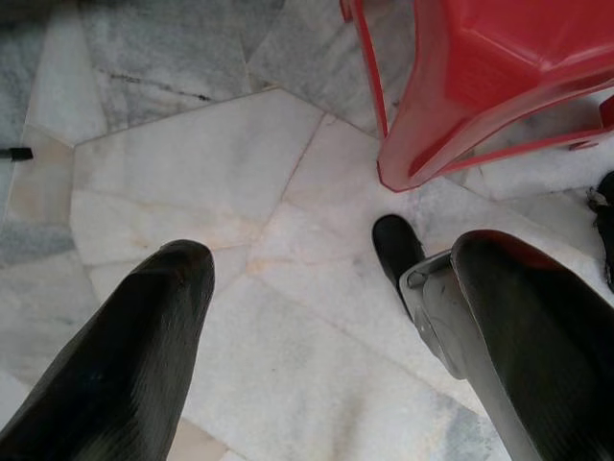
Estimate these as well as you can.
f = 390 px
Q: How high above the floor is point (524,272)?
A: 57.3 cm
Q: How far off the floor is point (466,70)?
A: 42.8 cm
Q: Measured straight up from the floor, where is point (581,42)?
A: 44.4 cm
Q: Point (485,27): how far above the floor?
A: 44.1 cm
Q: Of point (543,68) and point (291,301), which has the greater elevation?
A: Point (543,68)
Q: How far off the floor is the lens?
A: 65.3 cm
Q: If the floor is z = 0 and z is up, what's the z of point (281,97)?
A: 0.0 cm
